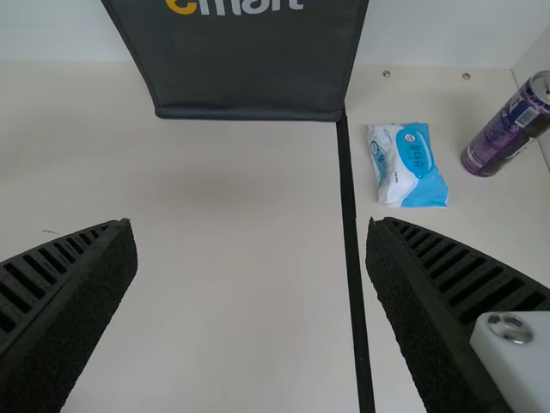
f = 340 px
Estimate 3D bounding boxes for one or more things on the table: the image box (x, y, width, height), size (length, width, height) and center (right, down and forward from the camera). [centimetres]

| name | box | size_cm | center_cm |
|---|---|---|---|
| blue white wipes pack | [367, 123, 82, 84] | [12.8, 8.6, 5.7] | [18.1, -5.7, 47.5] |

